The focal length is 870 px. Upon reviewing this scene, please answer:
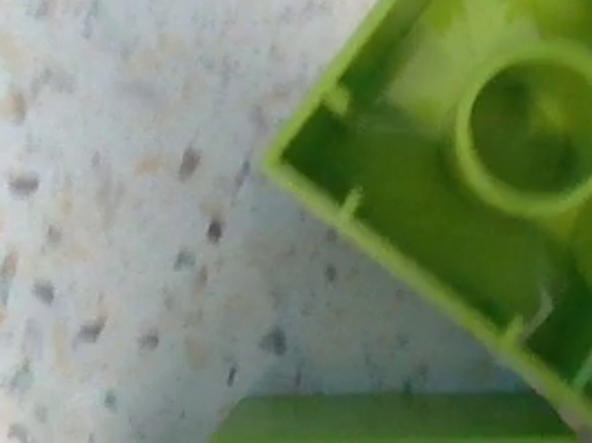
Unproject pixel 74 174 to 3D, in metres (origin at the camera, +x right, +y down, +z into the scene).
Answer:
(-0.022, -0.004, 0.093)

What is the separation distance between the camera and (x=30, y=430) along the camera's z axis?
0.09 m

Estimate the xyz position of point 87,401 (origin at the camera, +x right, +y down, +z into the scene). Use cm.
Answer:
(-2.2, 1.9, 9.3)

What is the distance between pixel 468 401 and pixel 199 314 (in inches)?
1.15

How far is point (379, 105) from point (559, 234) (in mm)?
22

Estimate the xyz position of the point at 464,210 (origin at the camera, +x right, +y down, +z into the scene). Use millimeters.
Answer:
(16, -1, 84)

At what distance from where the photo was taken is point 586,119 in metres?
0.07

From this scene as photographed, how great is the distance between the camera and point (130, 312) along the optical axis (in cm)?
9.3

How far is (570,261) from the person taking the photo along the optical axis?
0.08 m

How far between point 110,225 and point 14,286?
12 mm

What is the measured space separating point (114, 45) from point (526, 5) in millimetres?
41

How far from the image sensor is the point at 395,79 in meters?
0.09

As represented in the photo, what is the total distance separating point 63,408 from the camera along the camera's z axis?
0.306ft

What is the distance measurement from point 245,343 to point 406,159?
2.5cm

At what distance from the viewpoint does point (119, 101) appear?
93mm

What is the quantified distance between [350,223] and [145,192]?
0.03 meters

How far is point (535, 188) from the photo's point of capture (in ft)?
0.26

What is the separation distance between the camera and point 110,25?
93 mm
